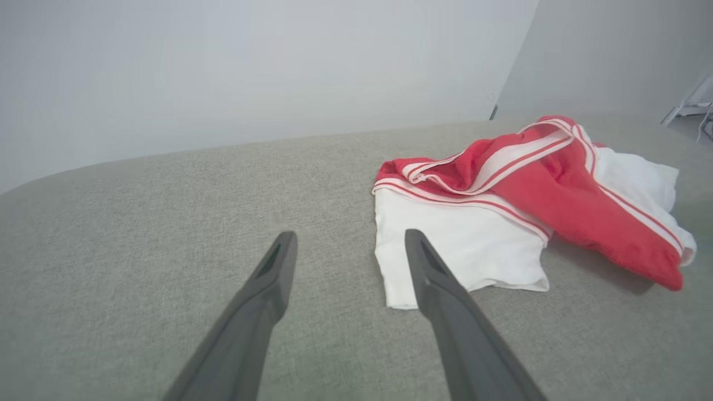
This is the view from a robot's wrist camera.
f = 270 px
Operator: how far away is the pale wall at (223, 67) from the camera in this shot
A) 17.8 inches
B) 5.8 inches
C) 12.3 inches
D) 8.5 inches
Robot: A) 17.8 inches
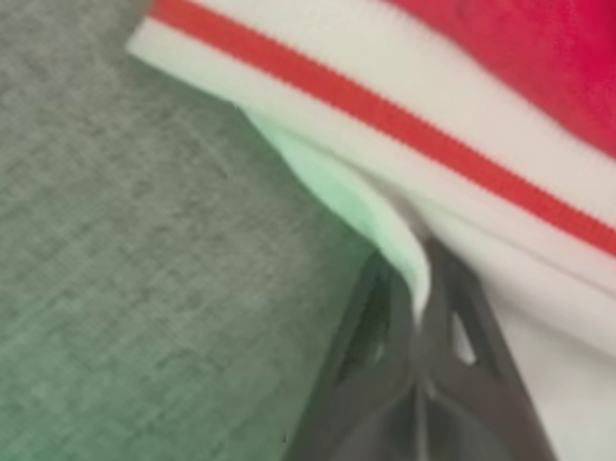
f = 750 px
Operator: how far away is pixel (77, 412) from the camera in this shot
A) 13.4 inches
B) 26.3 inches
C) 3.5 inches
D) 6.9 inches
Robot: C) 3.5 inches
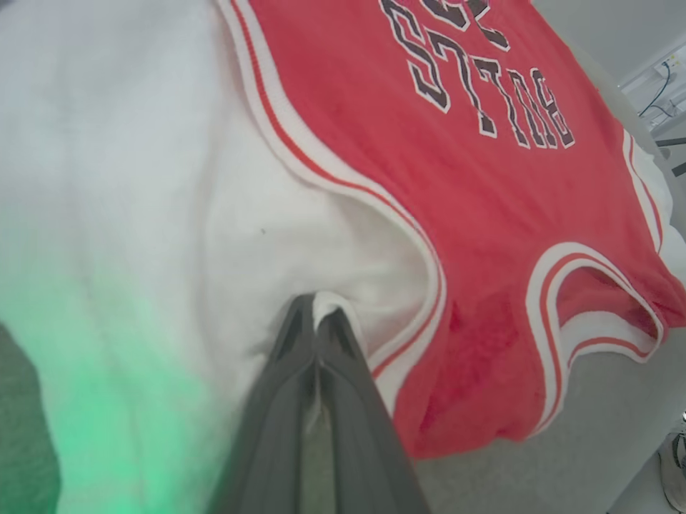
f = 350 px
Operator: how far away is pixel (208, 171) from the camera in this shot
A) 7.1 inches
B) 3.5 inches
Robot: B) 3.5 inches
